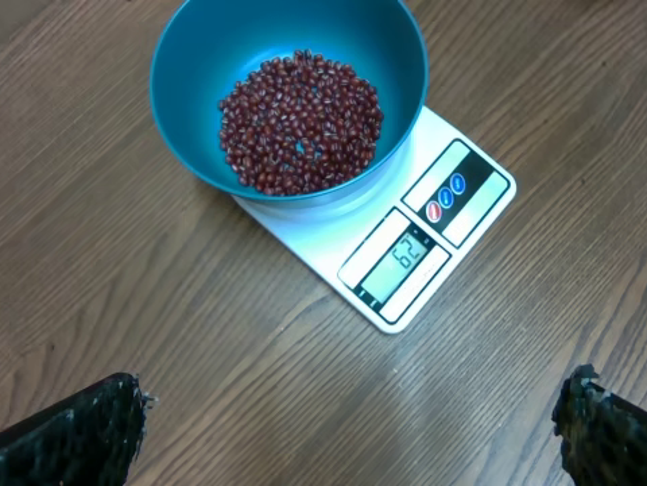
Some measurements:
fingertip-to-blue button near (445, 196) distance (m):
0.248
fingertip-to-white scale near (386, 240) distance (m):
0.225
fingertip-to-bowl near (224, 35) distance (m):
0.288
